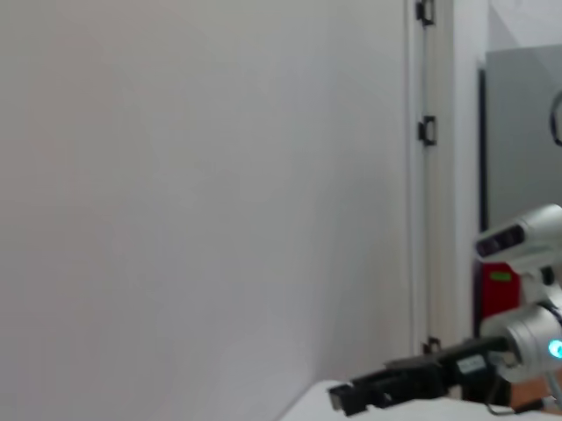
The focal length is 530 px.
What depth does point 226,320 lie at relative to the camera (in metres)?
0.604

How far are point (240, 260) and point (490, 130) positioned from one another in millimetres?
1592

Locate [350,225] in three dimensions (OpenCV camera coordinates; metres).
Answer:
(0.137, 0.023, 0.965)

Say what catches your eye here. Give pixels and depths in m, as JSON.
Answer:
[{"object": "white wall", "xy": [202, 175], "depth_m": 0.559}]

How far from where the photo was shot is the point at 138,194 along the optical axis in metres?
0.473

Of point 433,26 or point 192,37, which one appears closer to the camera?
point 192,37

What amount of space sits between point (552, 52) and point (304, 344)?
1599mm

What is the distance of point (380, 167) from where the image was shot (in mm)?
1110

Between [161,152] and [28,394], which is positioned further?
[161,152]

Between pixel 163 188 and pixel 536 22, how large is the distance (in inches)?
75.40

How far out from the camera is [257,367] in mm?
672

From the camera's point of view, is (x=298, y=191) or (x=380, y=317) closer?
(x=298, y=191)

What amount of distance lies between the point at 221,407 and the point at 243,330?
0.092m

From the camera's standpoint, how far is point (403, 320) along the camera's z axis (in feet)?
4.283

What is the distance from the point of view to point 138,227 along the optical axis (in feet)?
1.558

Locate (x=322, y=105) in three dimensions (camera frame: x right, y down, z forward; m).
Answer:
(0.075, -0.168, 0.836)

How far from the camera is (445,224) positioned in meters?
1.549

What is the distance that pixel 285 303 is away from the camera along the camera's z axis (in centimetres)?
73.7
